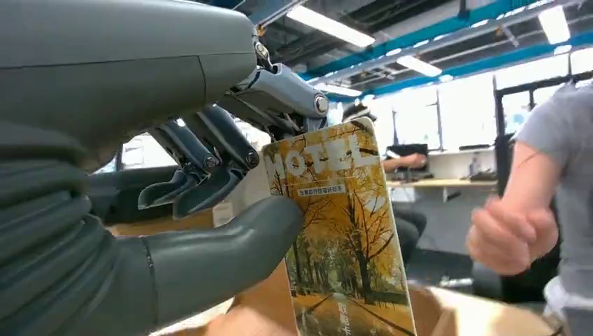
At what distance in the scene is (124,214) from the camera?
610mm

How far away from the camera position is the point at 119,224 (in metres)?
0.619

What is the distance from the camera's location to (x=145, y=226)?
62.6cm

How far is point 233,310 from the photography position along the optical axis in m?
0.280

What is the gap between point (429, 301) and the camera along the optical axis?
16.9cm

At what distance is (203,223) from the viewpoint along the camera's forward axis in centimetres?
71.8

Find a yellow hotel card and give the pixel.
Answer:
(338, 232)

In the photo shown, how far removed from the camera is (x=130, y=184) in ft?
1.992

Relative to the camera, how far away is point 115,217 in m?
0.616
